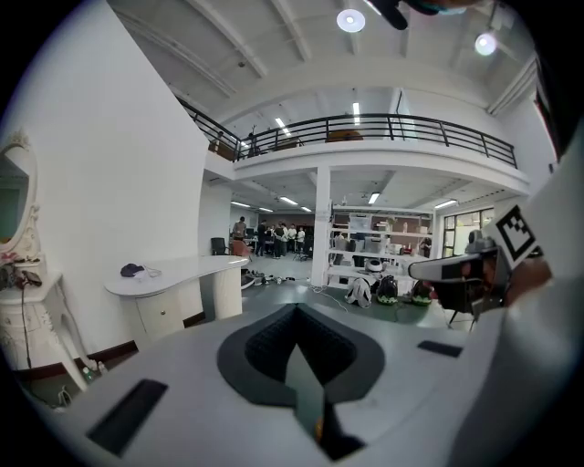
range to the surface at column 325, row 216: 244 cm.
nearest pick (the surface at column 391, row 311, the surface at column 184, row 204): The surface at column 184, row 204.
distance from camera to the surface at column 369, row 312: 165 cm.
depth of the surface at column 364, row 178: 317 cm.
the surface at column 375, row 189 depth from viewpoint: 370 cm.
